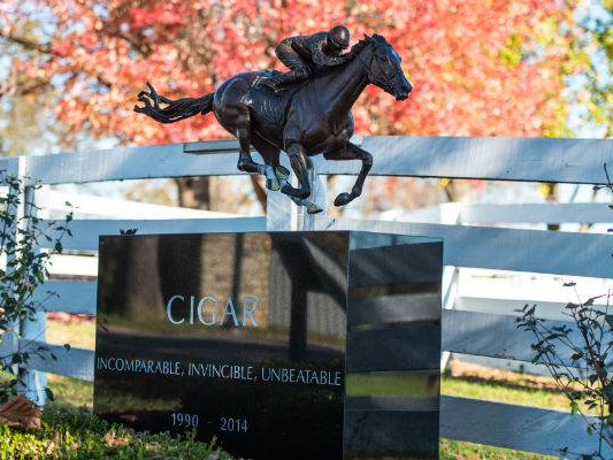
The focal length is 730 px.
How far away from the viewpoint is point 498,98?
1158 centimetres

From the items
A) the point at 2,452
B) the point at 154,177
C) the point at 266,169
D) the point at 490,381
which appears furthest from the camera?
the point at 490,381

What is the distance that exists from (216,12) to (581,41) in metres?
8.30

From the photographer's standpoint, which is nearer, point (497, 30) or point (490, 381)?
point (490, 381)

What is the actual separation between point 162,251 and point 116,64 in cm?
673

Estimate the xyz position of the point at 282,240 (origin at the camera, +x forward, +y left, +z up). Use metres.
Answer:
(3.99, 0.13, -0.06)

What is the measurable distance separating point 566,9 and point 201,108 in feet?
38.1

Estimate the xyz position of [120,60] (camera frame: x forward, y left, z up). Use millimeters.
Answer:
(10405, 2663, 2425)

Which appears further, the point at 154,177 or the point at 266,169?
the point at 154,177

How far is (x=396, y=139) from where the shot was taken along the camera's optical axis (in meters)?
5.18

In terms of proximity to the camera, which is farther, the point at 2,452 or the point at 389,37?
the point at 389,37

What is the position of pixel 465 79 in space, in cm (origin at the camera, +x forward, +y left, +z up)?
(1168, -254, 240)

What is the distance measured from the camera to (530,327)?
4286 mm

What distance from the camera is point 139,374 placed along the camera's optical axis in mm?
4490

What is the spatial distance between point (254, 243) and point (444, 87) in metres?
6.97

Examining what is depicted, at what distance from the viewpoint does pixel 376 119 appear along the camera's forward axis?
37.1 ft

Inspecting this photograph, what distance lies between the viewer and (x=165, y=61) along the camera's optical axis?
10.3 meters

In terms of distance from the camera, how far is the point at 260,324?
4026mm

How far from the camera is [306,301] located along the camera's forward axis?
387 cm

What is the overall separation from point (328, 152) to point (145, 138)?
264 inches

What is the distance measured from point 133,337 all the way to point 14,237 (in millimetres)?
2726

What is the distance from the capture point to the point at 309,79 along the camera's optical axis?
4.09 metres

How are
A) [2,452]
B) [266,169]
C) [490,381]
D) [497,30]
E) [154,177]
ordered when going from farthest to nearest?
[497,30] > [490,381] > [154,177] > [266,169] > [2,452]
